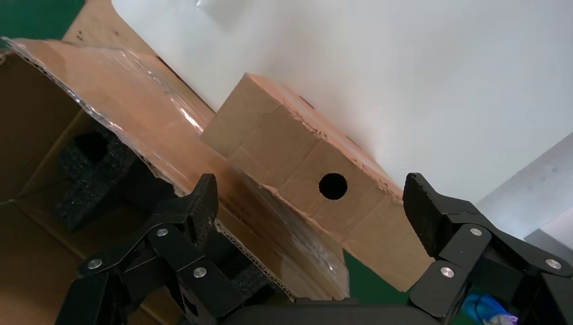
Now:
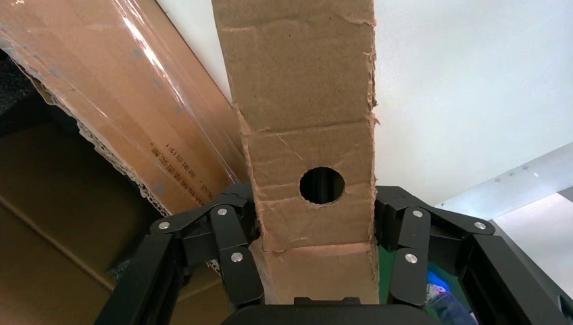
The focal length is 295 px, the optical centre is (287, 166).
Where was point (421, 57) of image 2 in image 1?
[409, 93]
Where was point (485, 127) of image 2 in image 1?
[483, 136]
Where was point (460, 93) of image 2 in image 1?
[451, 113]
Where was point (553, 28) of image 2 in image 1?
[509, 49]
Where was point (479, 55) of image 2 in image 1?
[456, 81]
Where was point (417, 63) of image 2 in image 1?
[407, 98]
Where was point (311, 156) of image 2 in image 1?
[330, 171]
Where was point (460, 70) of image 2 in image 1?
[444, 95]
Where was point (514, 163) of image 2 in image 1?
[522, 162]
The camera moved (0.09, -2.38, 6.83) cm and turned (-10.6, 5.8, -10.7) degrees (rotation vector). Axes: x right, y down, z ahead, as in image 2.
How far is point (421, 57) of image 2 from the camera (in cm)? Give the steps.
Match in image 1: (409, 93)
Lens distortion: small
Without the rotation = (409, 93) rotated by (10.6, -5.8, 10.7) degrees = (398, 58)
Disparity in x = 398 - 421 = -23 px
Pixels from centre = 398 - 287 = 111 px
Depth = (focal length * move right - pixels from centre * move ahead) / disparity = (295 * 0.09 - 111 * 6.83) / (-23) = (26.55 - 758.13) / (-23) = -731.58 / (-23) = 31.8 cm
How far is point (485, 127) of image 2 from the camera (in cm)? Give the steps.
Match in image 1: (483, 136)
Lens distortion: small
Without the rotation = (483, 136) rotated by (10.6, -5.8, 10.7) degrees = (454, 117)
Disparity in x = 454 - 485 = -31 px
Pixels from centre = 454 - 287 = 167 px
Depth = (focal length * move right - pixels from centre * move ahead) / disparity = (295 * 0.09 - 167 * 6.83) / (-31) = (26.55 - 1140.61) / (-31) = -1114.06 / (-31) = 35.9 cm
